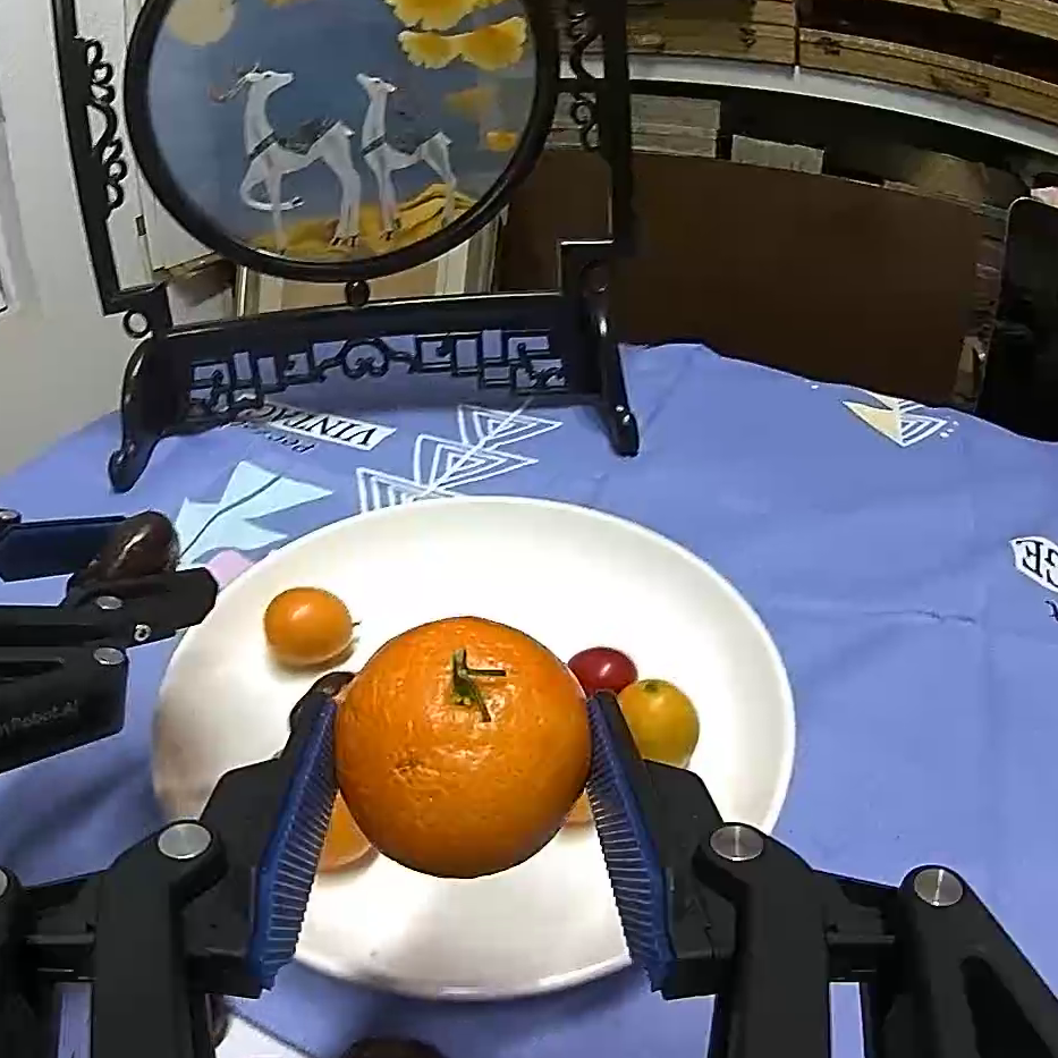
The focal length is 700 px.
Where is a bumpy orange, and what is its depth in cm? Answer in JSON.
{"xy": [462, 744], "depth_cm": 9.8}
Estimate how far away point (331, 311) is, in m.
0.491
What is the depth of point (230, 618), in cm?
31.0
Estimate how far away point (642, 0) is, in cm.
85.5
